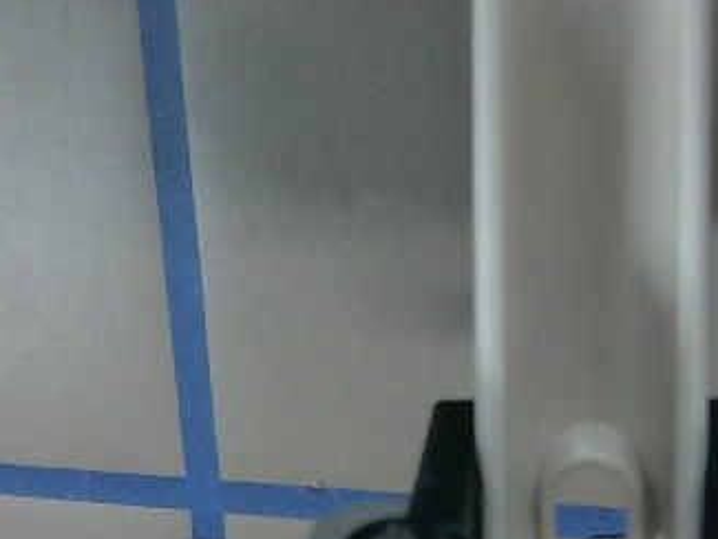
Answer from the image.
### Find how much deeper the spot at pixel [275, 237] is than the spot at pixel [526, 275] in this image. [cm] Reply in plain English.
In this image, the spot at pixel [275, 237] is behind the spot at pixel [526, 275] by roughly 10.1cm.

### Between the spot at pixel [361, 425] and the spot at pixel [553, 131], which is at greater depth? Reply in plain English.
Out of the spot at pixel [361, 425] and the spot at pixel [553, 131], the one further from the camera is the spot at pixel [361, 425].

### What's the camera depth reading for the spot at pixel [367, 118], in cm? Reply in plain English.
From the viewpoint of this photo, the spot at pixel [367, 118] is 24.8cm away.

### distance from the spot at pixel [275, 237] to the spot at pixel [553, 131], in cm? Reply in plain English.
Straight-line distance, the spot at pixel [275, 237] to the spot at pixel [553, 131]: 11.5cm.

### Tell me the distance from the viewpoint to the spot at pixel [429, 292]. [cm] Reply in plain English.
Relative to the camera, the spot at pixel [429, 292] sits at a depth of 25.2cm.

